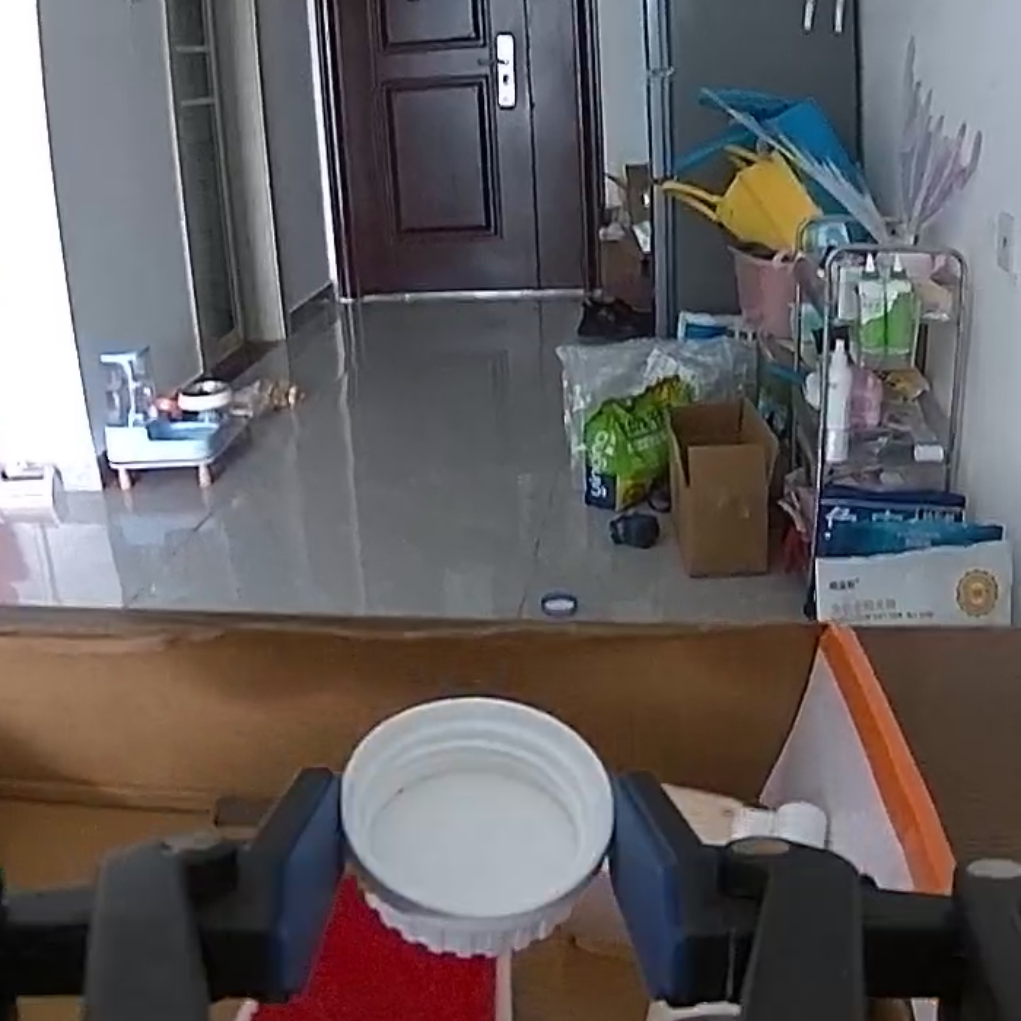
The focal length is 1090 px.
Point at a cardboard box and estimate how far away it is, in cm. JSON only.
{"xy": [730, 544], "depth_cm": 209.8}
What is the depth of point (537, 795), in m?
0.14
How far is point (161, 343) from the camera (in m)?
3.16
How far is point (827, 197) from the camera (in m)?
2.17
